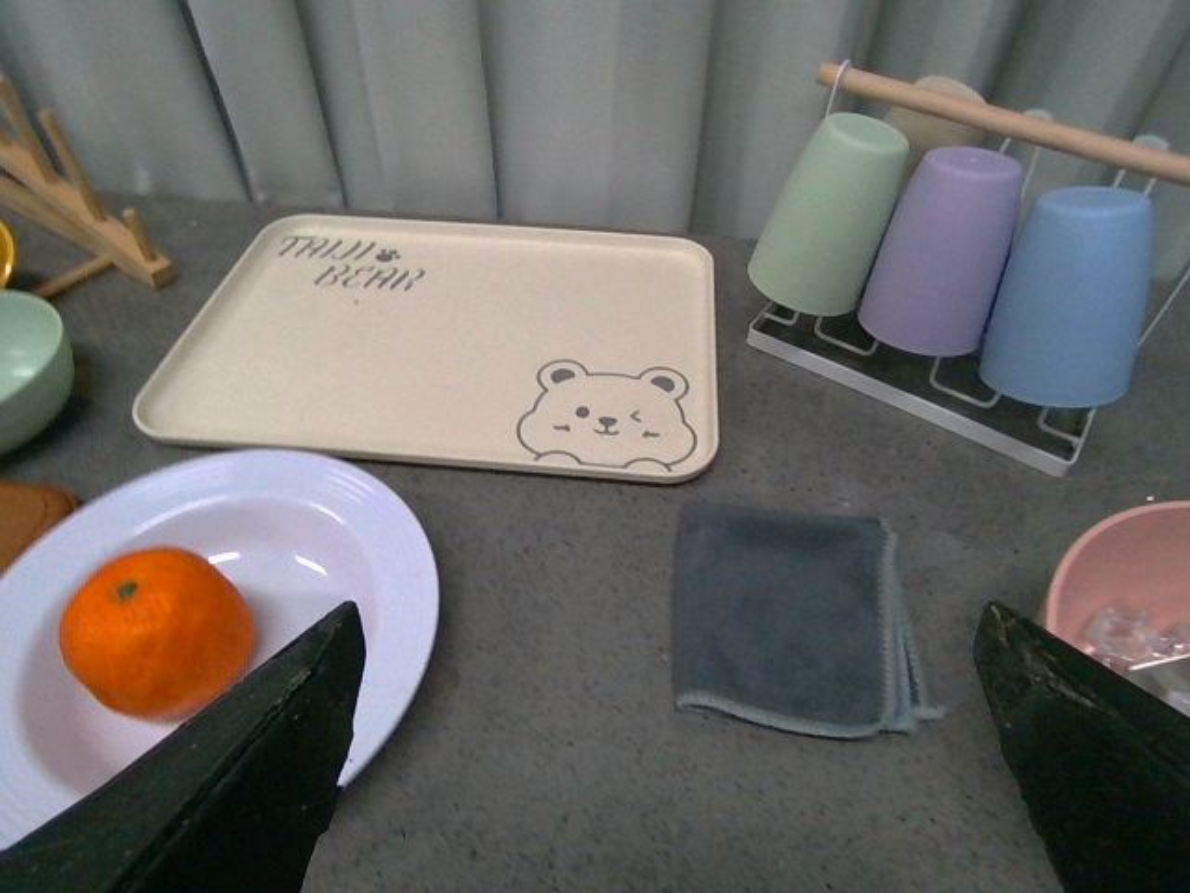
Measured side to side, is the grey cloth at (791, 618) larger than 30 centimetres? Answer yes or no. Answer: No.
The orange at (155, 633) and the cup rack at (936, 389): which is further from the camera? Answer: The cup rack.
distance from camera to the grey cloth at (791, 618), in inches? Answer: Roughly 15.0 inches.
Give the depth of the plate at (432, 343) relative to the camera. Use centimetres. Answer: Roughly 54.6 centimetres.
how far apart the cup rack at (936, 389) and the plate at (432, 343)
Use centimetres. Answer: Roughly 35.9 centimetres.
